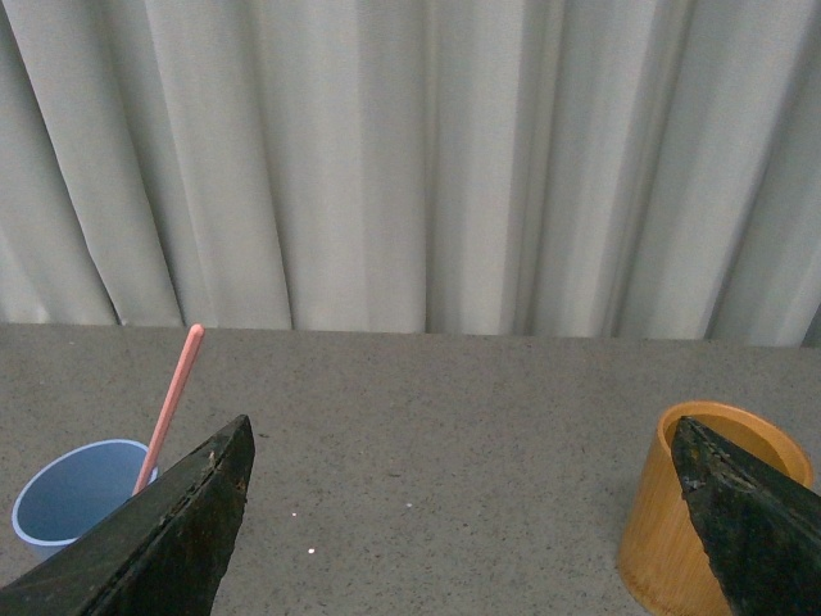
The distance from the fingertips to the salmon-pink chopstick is 216 mm.
